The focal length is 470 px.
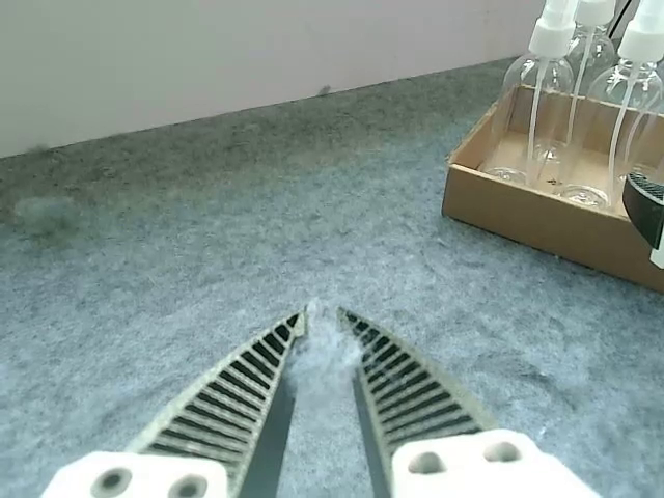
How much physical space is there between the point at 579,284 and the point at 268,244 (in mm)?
193

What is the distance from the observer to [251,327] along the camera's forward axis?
25.8 centimetres

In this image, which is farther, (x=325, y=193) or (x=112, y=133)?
(x=112, y=133)

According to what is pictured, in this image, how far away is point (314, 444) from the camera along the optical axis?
0.21 metres

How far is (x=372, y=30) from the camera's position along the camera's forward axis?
0.46 meters

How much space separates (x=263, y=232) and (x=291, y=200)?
41 millimetres

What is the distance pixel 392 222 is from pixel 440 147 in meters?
0.11

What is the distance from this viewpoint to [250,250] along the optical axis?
305mm

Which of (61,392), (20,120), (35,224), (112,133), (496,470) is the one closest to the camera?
(496,470)

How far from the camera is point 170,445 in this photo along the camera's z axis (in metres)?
0.08

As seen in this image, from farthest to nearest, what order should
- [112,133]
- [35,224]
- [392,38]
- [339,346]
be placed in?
[392,38] → [112,133] → [35,224] → [339,346]

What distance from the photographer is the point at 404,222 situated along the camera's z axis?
0.33 meters

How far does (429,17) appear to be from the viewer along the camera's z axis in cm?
47.6

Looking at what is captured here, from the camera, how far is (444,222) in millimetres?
324

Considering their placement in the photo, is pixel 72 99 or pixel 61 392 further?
pixel 72 99

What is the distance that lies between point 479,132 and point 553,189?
0.07 metres

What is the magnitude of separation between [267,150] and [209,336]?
197 mm

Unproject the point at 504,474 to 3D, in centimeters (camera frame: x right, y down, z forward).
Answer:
(2.7, 3.5, 7.3)

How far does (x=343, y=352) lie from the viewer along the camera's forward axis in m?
0.12

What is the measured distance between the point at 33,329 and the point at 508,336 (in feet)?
0.85

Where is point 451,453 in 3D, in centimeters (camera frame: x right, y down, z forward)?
(2.0, 3.4, 7.7)

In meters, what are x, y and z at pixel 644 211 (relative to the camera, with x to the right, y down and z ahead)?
(0.160, -0.018, 0.241)

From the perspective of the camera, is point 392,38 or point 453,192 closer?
point 453,192
